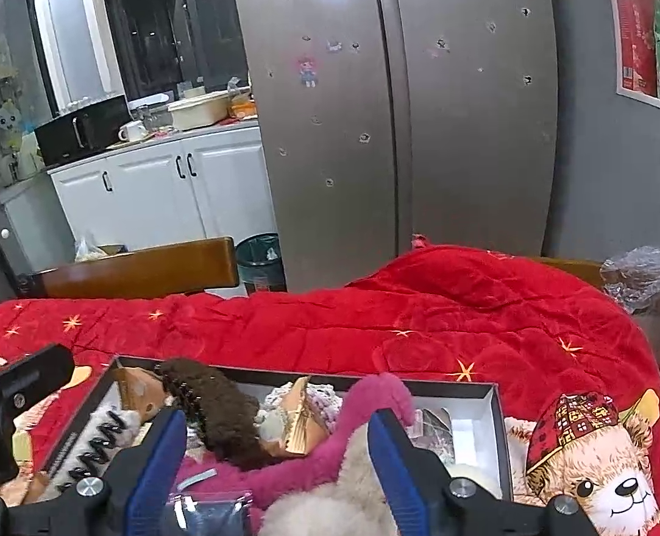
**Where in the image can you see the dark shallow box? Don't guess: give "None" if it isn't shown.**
x=496, y=410

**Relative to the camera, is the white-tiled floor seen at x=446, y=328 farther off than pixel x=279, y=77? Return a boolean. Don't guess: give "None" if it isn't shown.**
None

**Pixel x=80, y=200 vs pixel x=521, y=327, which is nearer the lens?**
Pixel x=521, y=327.

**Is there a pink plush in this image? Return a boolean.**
True

